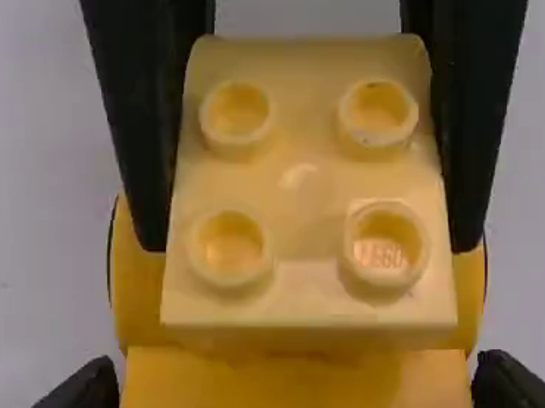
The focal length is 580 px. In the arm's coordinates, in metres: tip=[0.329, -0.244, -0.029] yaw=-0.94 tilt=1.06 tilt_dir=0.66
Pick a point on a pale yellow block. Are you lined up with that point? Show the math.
Pale yellow block: pixel (298, 181)
Where the gripper would land if lowered vertically: (299, 386)
Offset right in the image ≈ 0.003 m
Offset up in the image ≈ 0.015 m
Image right, in the arm's axes = (cos(yaw), sin(yaw)) = (cos(-0.94), sin(-0.94)) = (0.590, -0.808)
Image up, in the arm's axes = (-sin(yaw), cos(yaw)) = (0.808, 0.590)
Move = offset right × image right + offset up × image up = 0.003 × (0.590, -0.808) + 0.015 × (0.808, 0.590) = (0.014, 0.006) m
Goal = tip + move = (0.329, -0.244) + (0.014, 0.006) = (0.343, -0.238) m
Distance to move = √(0.014² + 0.006²) = 0.015 m
Lined up (within 0.02 m)? 0.015 < 0.02, so yes
